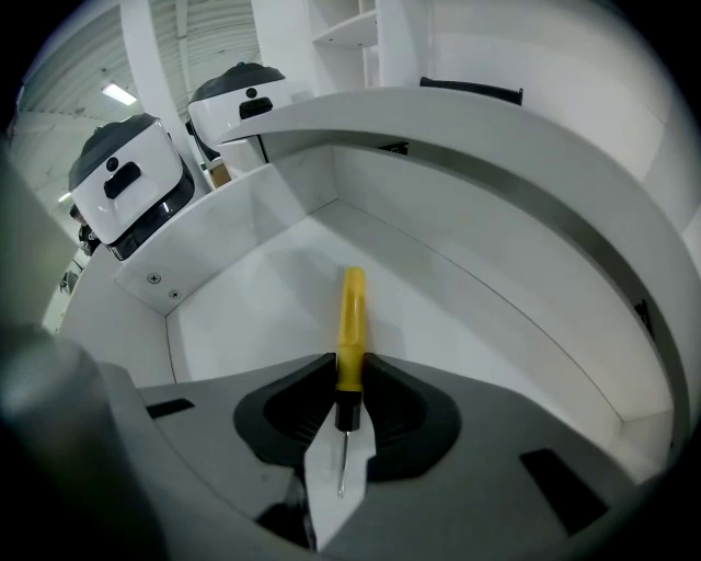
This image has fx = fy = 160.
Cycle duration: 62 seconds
Depth-wise, the screwdriver at <351, 329> or point <269, 189>: which comes first? Return JSON. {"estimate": "screwdriver at <351, 329>"}
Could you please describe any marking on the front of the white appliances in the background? Each one has a dark round spot next to a dark elongated shape on its white front.
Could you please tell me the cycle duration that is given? 62 seconds
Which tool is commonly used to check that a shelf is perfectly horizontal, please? A spirit level
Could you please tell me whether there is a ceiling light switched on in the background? Yes, there is.
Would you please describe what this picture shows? A wide-angle view from a gripper shows a yellow-handled tool in front of an empty white drawer or tray, with two white and black appliances in the background.
How far is it from the screwdriver at <351, 329> over to point <232, 221> in centimetres? Return JSON. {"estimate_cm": 15.6}
